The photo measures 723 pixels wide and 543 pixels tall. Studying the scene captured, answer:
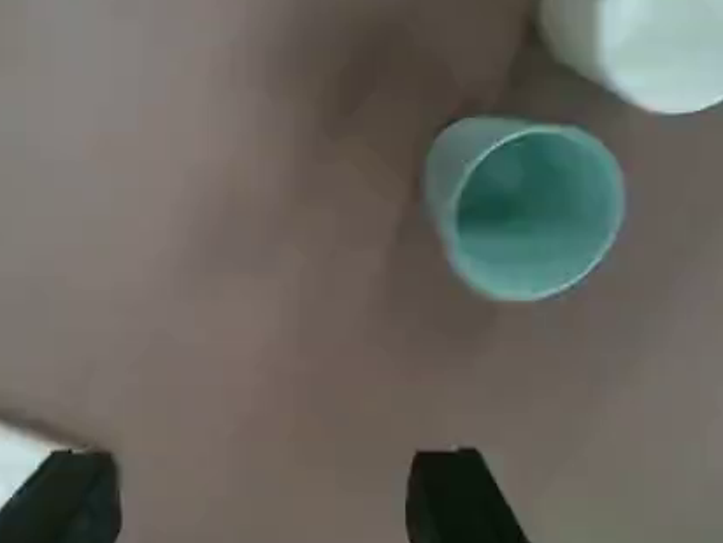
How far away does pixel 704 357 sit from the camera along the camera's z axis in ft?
1.46

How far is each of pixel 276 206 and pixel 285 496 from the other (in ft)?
0.62

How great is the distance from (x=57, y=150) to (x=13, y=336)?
10.7 centimetres

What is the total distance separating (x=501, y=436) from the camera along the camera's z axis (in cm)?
43.9

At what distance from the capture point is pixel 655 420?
1.502 ft

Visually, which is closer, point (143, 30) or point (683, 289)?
point (143, 30)

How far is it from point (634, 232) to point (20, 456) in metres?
0.38

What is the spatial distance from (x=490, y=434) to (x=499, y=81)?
8.58 inches

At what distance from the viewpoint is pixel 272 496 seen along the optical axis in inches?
16.75

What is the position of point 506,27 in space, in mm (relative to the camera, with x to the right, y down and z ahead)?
(72, -122, 342)

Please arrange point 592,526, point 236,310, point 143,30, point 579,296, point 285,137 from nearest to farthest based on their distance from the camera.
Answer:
point 143,30
point 285,137
point 236,310
point 579,296
point 592,526

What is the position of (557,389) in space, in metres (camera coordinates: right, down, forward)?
(0.121, 0.073, 0.433)

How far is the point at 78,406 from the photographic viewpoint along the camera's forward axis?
0.38 meters

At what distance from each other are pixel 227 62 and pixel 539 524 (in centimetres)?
36.4

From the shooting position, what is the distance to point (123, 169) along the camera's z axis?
13.09 inches

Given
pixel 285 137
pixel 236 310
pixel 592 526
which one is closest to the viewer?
pixel 285 137

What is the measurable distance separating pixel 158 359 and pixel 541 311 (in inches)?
8.79

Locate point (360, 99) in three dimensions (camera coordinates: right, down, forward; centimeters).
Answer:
(-0.1, -8.7, 34.2)

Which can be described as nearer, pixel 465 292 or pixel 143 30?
pixel 143 30

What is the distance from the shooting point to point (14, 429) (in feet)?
1.23

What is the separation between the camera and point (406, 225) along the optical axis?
0.37 metres

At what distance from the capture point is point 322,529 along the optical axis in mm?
442

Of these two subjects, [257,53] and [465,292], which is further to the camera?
[465,292]
